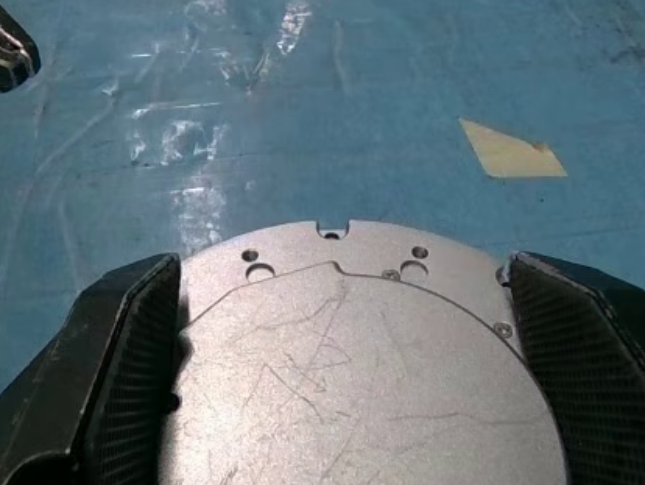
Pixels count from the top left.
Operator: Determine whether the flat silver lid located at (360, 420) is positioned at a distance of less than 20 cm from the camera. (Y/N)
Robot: Y
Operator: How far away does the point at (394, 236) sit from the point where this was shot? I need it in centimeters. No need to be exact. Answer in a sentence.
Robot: From the viewpoint of this photo, the point at (394, 236) is 11 cm away.
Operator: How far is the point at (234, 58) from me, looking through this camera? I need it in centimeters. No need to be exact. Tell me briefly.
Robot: The point at (234, 58) sits 23 cm from the camera.
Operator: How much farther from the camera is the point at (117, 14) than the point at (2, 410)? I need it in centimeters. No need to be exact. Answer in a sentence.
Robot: Taking the point at (2, 410) as the reference, the point at (117, 14) is farther away by 18 cm.
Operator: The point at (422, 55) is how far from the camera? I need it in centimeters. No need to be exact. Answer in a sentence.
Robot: The camera sees the point at (422, 55) at a depth of 23 cm.
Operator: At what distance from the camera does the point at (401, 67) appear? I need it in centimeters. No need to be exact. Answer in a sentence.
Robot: The camera is separated from the point at (401, 67) by 23 cm.
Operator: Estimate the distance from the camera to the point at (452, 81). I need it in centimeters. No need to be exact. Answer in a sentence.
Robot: In camera coordinates, the point at (452, 81) has a depth of 22 cm.
